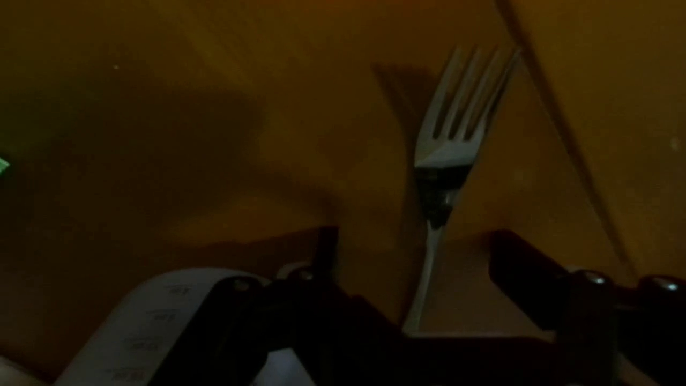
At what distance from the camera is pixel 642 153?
0.452ft

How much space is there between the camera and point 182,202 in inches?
6.05

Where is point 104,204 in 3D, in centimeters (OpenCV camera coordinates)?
(-9.5, 0.4, 15.5)

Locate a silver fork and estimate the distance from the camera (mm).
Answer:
(447, 155), 136 mm

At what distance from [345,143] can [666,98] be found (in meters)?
0.10

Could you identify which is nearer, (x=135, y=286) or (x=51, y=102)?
(x=51, y=102)

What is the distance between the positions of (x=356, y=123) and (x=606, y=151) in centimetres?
8.8

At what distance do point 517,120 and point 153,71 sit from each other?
0.392ft

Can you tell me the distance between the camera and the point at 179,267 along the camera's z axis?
0.569 ft

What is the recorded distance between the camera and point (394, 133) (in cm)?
13.5

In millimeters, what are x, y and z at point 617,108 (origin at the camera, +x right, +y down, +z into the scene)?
(89, -28, 129)

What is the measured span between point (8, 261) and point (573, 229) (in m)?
0.24

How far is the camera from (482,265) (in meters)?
0.17

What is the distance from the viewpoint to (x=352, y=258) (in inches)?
6.65

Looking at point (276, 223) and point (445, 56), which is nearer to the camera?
point (445, 56)

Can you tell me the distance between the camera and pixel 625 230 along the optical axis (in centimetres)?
15.7

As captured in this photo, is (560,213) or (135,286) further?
(135,286)

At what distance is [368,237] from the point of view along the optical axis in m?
0.16
